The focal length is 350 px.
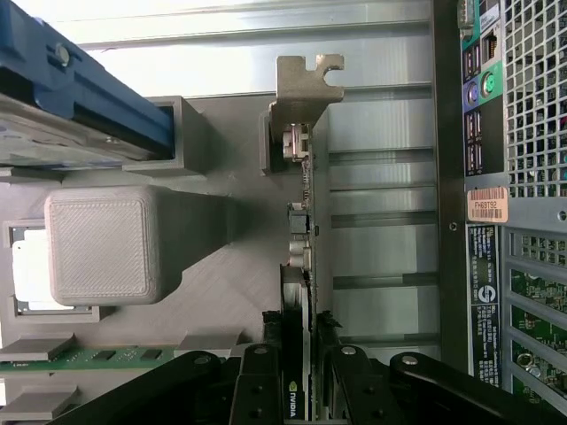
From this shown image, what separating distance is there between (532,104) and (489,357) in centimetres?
14.7

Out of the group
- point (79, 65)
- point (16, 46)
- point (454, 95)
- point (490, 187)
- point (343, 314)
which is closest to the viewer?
point (16, 46)

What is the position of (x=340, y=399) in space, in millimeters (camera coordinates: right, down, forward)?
(14, 46, 86)

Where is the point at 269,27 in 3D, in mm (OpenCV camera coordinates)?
(-8, -121, 222)

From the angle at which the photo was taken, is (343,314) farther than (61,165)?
Yes

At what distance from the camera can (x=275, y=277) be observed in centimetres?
22.2

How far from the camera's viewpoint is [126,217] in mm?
81

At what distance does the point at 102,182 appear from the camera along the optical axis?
0.22 meters

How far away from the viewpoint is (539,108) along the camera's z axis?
141 mm

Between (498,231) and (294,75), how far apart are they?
0.16 metres

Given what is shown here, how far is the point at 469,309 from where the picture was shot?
20.7 centimetres

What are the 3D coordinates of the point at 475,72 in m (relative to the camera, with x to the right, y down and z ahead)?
(0.104, -0.078, 0.186)

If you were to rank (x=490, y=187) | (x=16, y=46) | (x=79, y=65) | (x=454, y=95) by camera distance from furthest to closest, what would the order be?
(x=454, y=95) → (x=490, y=187) → (x=79, y=65) → (x=16, y=46)

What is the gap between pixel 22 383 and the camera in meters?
0.23

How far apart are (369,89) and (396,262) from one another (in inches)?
4.40

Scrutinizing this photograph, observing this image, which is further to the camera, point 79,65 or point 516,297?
point 516,297

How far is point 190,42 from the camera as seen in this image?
0.738ft

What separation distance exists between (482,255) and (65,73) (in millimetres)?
219

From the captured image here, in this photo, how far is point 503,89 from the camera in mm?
163

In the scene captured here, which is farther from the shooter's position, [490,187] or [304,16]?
[304,16]

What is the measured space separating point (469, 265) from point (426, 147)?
0.251 ft

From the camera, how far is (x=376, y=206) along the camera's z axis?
224 millimetres

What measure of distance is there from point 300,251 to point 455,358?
133 mm
